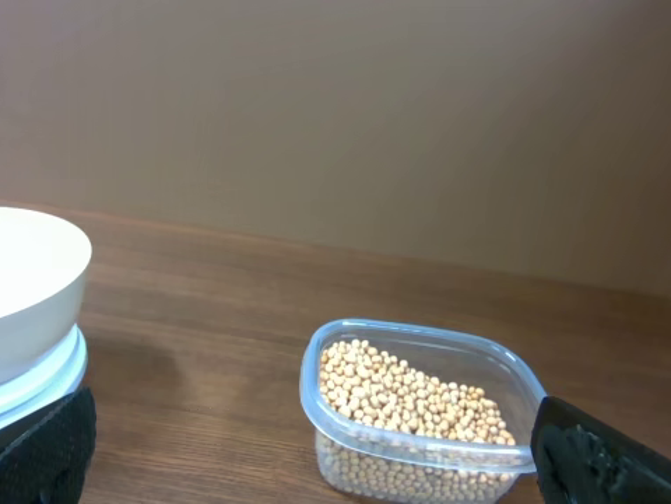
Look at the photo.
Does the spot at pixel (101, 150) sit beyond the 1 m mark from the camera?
no
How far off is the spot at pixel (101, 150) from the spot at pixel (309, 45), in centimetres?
30.1
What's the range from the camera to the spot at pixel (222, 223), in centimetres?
62.5
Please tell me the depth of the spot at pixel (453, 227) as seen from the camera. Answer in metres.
0.635
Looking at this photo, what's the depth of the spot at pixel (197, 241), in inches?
23.1
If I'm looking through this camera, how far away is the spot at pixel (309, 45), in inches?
20.9
